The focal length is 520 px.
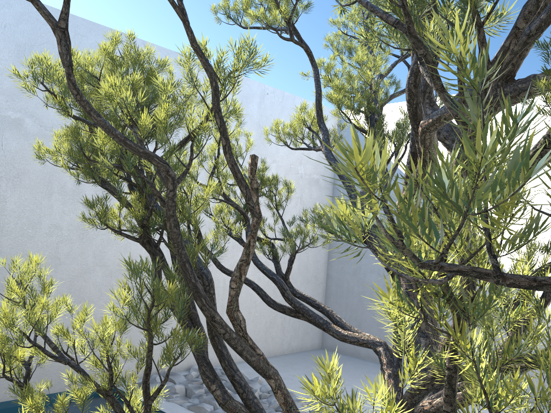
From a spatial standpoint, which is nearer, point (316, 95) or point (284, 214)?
point (316, 95)

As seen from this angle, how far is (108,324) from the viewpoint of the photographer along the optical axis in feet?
3.56

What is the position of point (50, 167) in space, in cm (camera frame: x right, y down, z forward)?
(-160, -28, 371)

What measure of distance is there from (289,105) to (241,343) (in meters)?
4.66

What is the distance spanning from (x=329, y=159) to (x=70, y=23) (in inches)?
108

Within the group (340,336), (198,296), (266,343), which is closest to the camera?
(198,296)

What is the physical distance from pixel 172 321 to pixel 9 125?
6.65ft

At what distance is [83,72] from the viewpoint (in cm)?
153

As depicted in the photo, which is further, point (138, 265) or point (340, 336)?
point (340, 336)

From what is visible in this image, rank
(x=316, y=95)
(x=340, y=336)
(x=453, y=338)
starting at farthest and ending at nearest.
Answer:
(x=316, y=95) → (x=340, y=336) → (x=453, y=338)

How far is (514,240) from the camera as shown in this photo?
43cm

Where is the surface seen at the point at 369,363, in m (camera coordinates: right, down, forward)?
(0.98, 1.65, 5.37)

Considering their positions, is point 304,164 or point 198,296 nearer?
point 198,296

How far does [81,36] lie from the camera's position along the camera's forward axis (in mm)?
3882

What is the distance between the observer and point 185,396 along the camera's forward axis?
393cm

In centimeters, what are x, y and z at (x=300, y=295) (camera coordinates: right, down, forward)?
(10, 35, 202)

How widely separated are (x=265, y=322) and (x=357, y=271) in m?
1.20

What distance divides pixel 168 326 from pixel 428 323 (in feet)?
14.0

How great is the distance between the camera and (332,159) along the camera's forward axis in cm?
198

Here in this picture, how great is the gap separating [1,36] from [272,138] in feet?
8.52

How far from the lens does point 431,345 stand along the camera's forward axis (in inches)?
68.9

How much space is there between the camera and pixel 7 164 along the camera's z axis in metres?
3.50

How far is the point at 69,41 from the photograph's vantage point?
861mm
